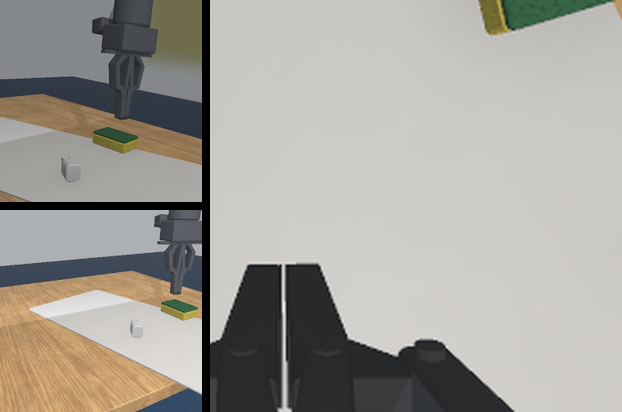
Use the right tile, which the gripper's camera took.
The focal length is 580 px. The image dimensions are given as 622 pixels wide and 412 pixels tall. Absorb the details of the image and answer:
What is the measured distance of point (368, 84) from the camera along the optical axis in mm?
235

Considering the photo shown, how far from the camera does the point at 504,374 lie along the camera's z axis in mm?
273

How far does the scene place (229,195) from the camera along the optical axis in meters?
0.23

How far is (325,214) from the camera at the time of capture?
243 millimetres
